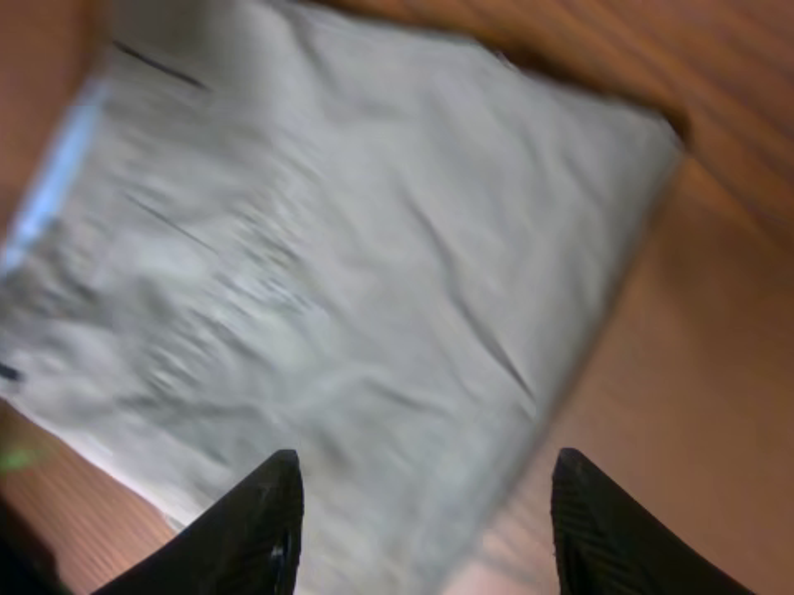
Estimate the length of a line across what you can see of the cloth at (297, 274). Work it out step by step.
True size: about 29.4 cm
Opposite edges: (164, 512), (433, 33)
Apparent size = sqrt((433 - 164)^2 + (512 - 33)^2) = 549 px
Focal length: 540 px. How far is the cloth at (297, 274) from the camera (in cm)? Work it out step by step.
Depth = focal length * true size / apparent size = 540 * 29.4 / 549 = 28.9 cm
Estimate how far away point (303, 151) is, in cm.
27.4
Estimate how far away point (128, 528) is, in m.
0.311
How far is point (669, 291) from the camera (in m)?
0.230
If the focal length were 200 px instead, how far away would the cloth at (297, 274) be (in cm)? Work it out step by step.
Depth = focal length * true size / apparent size = 200 * 29.4 / 549 = 10.7 cm
